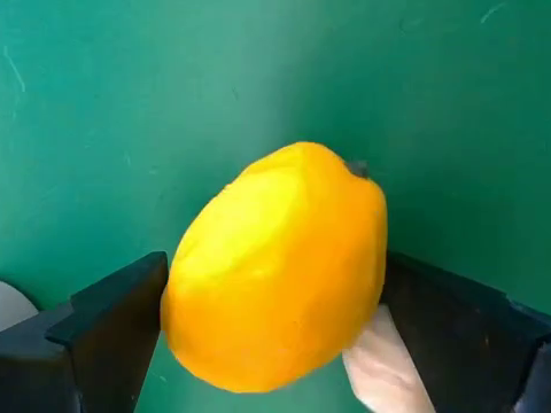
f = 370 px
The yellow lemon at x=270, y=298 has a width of 0.049 m.
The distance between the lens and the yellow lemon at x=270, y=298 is 0.082 m.
